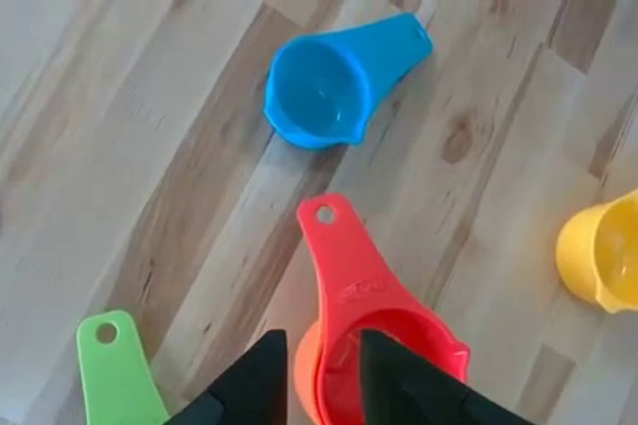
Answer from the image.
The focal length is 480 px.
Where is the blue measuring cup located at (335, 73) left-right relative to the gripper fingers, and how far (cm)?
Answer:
1.8 to the right
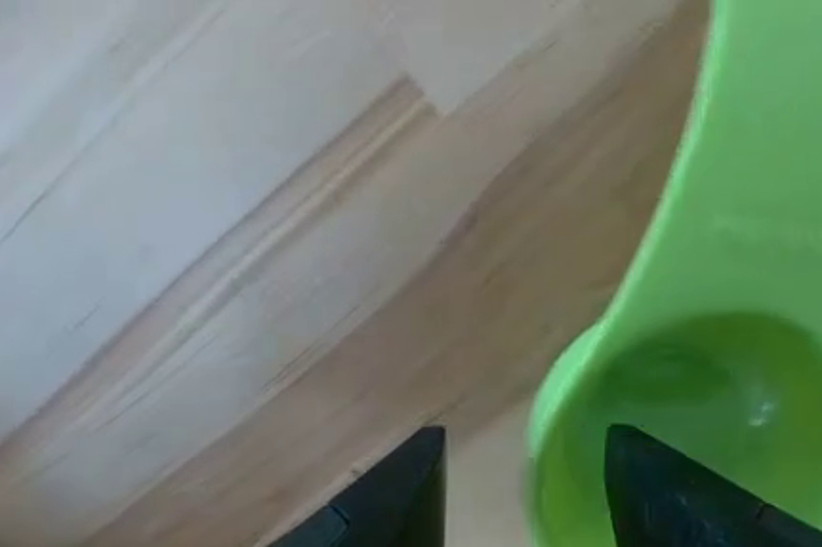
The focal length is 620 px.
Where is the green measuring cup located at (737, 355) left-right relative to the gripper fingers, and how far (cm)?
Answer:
3.9 to the right
